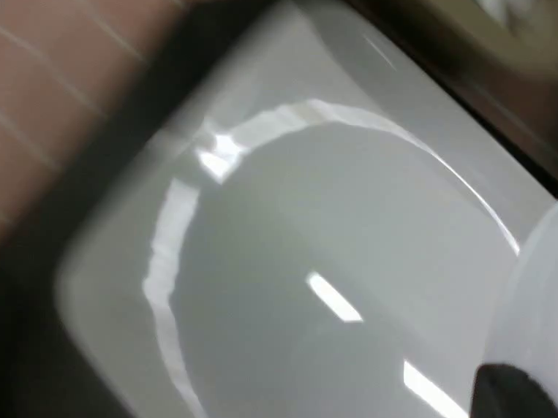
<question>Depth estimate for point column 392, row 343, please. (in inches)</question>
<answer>About 13.6 inches</answer>
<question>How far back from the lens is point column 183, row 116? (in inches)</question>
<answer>About 13.9 inches</answer>
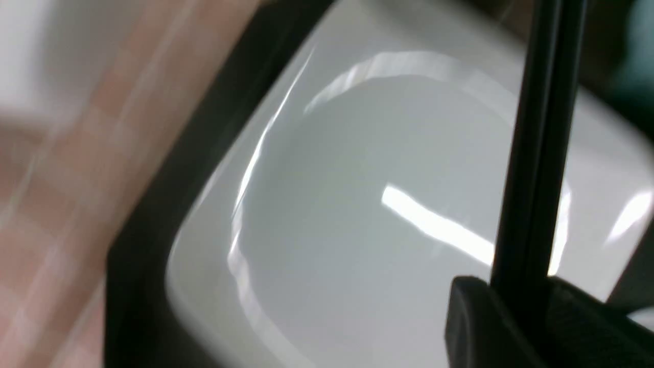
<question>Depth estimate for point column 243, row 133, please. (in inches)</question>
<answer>About 11.5 inches</answer>
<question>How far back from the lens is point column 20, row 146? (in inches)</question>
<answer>About 11.8 inches</answer>
